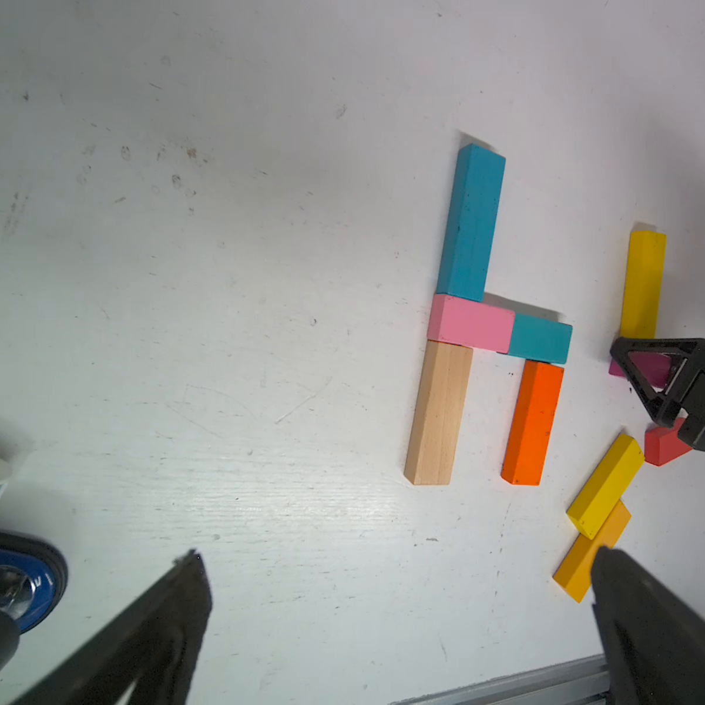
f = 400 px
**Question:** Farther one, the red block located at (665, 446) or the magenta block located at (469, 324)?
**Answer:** The red block

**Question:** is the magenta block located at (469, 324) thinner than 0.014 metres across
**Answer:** No

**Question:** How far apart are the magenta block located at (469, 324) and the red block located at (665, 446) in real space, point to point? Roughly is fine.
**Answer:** 0.27 metres

